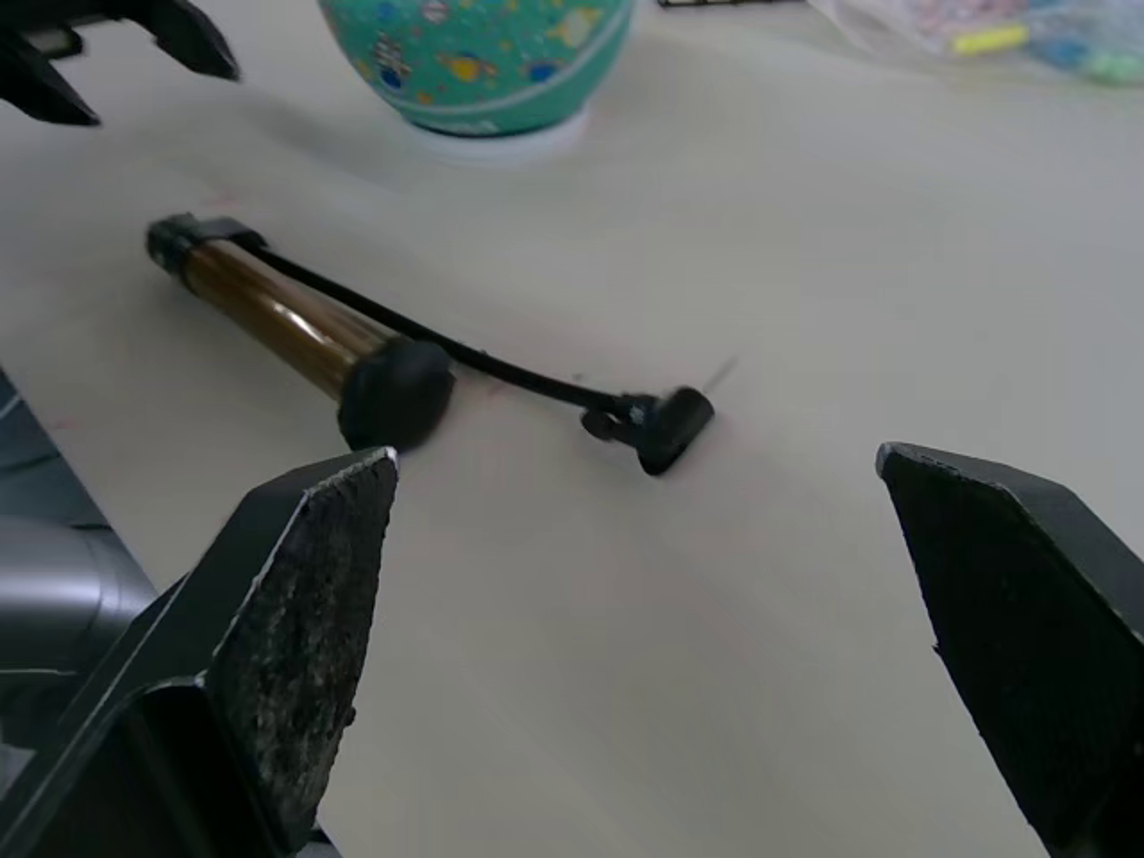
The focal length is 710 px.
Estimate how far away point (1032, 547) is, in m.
0.070
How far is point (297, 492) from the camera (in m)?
0.075
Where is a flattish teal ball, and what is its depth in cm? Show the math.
Pixel: (467, 67)
Opposite edges: (356, 68), (608, 68)
Size in the image = 608 − 356 = 252 px
Actual size ≈ 13.5 cm
Distance = focal length × actual size / size in the image = 710 × 13.5 / 252 = 38.0 cm
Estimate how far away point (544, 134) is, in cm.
40.4
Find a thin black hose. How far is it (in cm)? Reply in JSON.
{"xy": [483, 361], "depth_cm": 27.5}
